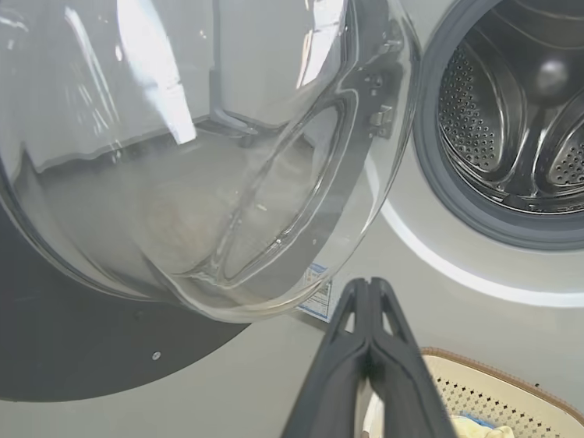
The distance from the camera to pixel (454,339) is 0.553 meters.
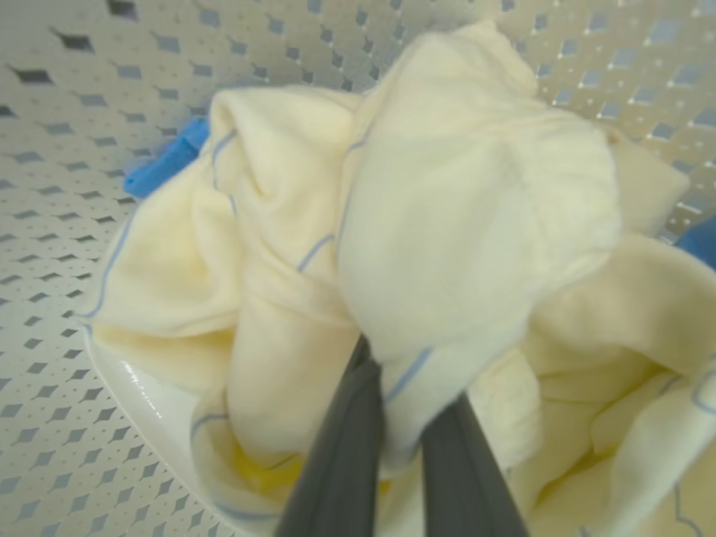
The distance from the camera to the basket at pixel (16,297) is 0.158 meters.
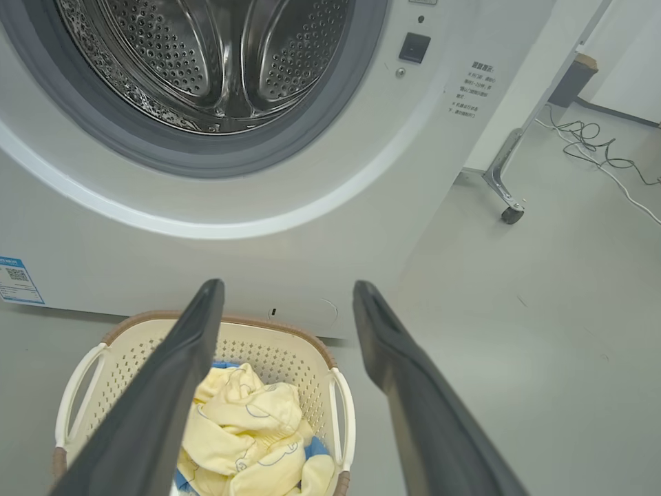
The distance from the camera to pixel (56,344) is 0.458 meters.
